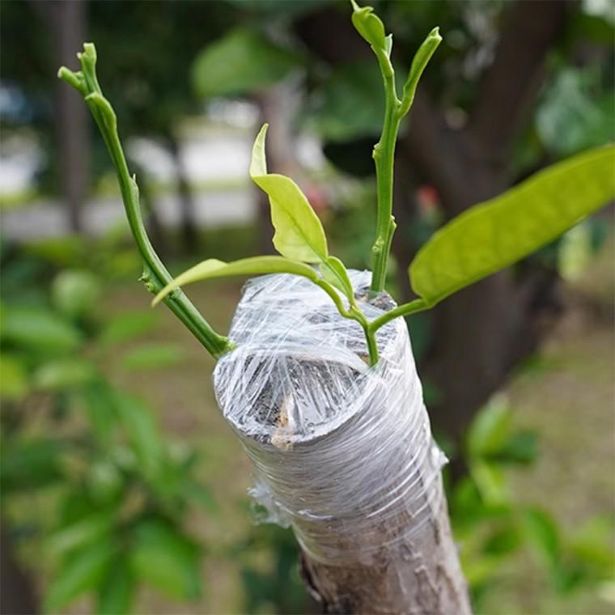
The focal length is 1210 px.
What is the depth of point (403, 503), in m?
0.473
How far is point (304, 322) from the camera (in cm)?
45.0
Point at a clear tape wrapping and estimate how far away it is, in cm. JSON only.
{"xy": [330, 422], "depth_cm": 42.7}
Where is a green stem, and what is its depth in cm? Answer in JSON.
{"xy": [133, 209], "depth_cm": 39.6}
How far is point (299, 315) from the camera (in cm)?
45.4
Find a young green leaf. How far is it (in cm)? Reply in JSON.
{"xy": [238, 269], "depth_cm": 36.0}
